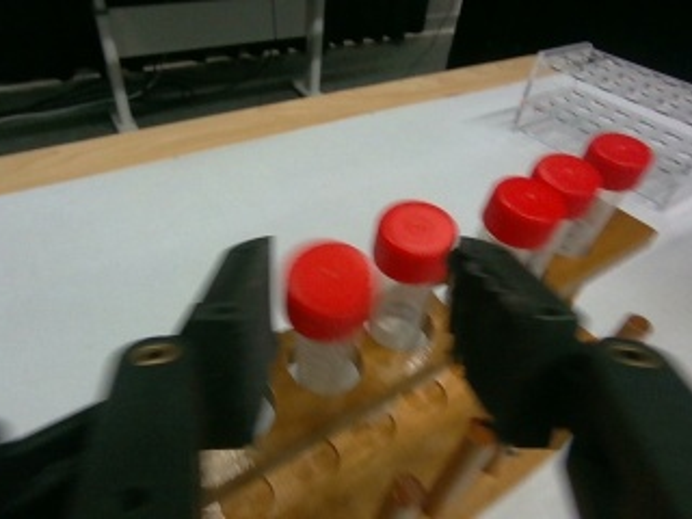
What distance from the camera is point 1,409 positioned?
204mm

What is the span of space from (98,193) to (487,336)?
0.325 m

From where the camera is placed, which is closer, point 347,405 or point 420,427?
point 347,405

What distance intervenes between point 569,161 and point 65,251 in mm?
280

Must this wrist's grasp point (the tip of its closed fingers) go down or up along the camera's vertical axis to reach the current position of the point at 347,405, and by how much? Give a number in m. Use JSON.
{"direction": "down", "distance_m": 0.032}

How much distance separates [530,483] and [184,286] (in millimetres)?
205

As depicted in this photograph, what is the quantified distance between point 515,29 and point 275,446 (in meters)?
1.513

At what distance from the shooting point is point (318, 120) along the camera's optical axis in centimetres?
49.5

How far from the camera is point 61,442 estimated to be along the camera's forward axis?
0.061 metres

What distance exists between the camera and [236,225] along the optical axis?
0.319 metres

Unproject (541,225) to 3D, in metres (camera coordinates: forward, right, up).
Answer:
(0.129, 0.052, 0.009)

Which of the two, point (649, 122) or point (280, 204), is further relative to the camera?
point (649, 122)

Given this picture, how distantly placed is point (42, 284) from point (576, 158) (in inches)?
10.87

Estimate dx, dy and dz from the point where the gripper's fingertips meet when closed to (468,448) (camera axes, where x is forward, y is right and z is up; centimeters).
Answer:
(3.3, 3.4, -5.1)

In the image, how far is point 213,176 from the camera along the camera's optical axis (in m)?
0.362

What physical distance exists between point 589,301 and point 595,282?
0.87 inches

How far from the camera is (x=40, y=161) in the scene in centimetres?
38.9

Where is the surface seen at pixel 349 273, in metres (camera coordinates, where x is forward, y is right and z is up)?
(0.102, 0.001, -0.003)

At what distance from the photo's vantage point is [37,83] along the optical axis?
1.762m

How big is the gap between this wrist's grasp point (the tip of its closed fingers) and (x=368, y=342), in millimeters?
39

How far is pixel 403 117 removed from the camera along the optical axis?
0.471 meters

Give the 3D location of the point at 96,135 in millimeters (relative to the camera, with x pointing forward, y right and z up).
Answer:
(1551, -852, 425)

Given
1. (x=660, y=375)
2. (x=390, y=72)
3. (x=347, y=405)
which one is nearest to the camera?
(x=660, y=375)

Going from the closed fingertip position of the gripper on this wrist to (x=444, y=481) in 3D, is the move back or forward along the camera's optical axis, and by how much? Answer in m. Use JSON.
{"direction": "forward", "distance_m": 0.048}

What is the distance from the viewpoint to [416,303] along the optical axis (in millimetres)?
129

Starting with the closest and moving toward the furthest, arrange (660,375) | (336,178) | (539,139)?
1. (660,375)
2. (336,178)
3. (539,139)

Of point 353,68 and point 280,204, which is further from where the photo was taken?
point 353,68
